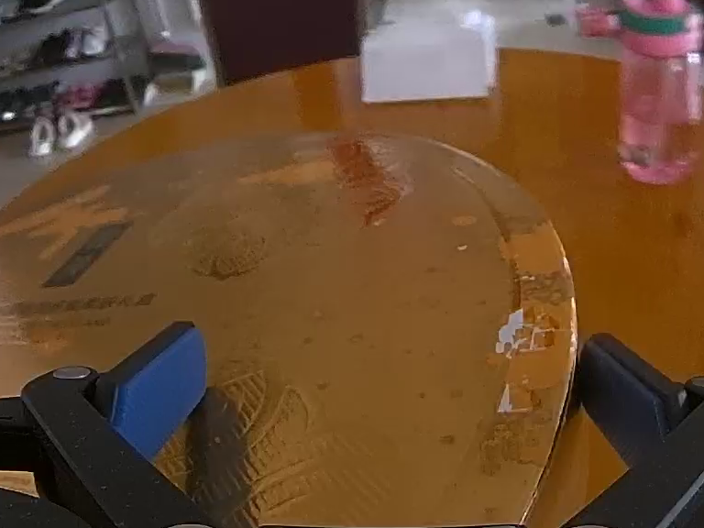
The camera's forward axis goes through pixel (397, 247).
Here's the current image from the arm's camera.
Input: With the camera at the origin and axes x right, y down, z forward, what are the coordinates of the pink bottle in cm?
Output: [24.2, -6.0, 61.5]
